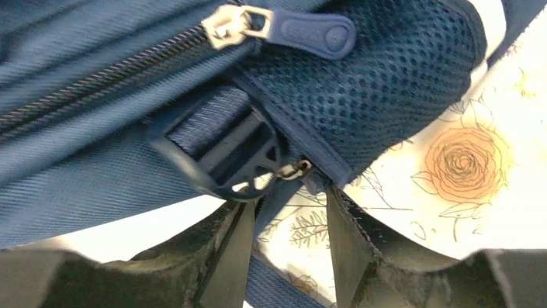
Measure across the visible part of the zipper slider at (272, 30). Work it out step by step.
Real span ≈ 4.5 cm
Endpoints: (201, 24), (355, 38)
Apparent span = √((355 − 201)² + (38 − 24)²) = 155 px
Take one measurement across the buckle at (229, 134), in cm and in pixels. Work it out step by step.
Real span ≈ 2.9 cm
Endpoints: (185, 179), (258, 106)
Apparent span = √((258 − 185)² + (179 − 106)²) = 103 px
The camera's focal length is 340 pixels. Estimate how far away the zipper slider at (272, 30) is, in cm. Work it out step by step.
Distance from the camera = focal length × real span ÷ apparent span = 340 × 4.5 ÷ 155 = 9.9 cm
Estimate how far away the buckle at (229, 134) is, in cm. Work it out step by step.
Distance from the camera = focal length × real span ÷ apparent span = 340 × 2.9 ÷ 103 = 9.6 cm
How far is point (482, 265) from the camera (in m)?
0.033
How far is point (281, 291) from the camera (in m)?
0.193
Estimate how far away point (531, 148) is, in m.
0.166
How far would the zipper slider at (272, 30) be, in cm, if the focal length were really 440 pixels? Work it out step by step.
Distance from the camera = focal length × real span ÷ apparent span = 440 × 4.5 ÷ 155 = 12.8 cm
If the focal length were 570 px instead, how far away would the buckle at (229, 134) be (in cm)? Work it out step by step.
Distance from the camera = focal length × real span ÷ apparent span = 570 × 2.9 ÷ 103 = 16.0 cm
